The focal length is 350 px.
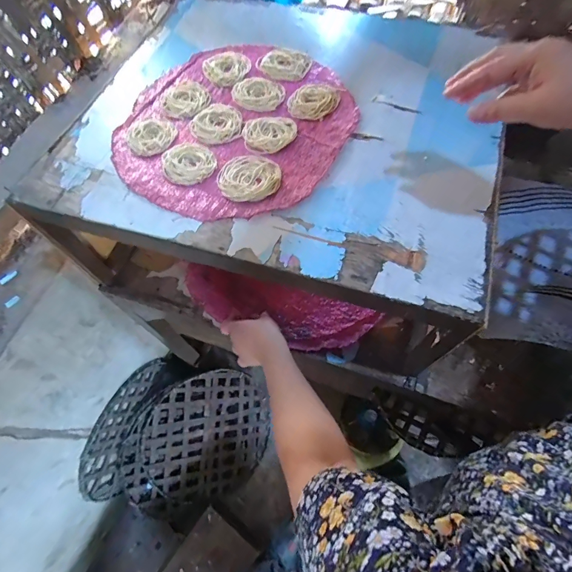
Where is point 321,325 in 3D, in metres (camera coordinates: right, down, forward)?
(0.060, 0.066, 0.595)

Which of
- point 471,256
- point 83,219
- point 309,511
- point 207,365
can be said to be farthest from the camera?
point 207,365

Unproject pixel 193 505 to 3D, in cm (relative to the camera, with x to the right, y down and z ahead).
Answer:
(-29.0, 68.9, 110.8)

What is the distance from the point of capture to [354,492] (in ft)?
0.90

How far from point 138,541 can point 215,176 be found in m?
1.21

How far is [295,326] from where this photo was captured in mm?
602

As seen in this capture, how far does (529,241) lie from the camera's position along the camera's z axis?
2.163 feet

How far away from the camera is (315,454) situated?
35.6 centimetres

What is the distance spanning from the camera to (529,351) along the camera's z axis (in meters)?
0.57

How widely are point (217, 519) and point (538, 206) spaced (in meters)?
1.16

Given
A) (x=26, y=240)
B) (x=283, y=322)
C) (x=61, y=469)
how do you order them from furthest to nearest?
(x=61, y=469) → (x=26, y=240) → (x=283, y=322)

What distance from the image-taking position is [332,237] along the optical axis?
1.345ft

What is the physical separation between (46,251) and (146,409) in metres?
0.59

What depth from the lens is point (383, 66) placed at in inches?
21.24

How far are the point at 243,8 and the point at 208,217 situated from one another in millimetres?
459

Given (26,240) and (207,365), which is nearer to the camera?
(26,240)

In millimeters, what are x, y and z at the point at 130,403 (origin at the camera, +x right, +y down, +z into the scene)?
(-448, 338, 1019)

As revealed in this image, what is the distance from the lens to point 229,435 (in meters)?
1.16

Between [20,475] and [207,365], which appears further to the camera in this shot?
[207,365]

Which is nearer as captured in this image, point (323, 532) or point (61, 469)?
point (323, 532)

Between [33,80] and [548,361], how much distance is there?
1.04 metres

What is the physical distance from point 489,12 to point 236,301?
31.19 inches

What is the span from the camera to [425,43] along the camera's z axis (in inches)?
21.97
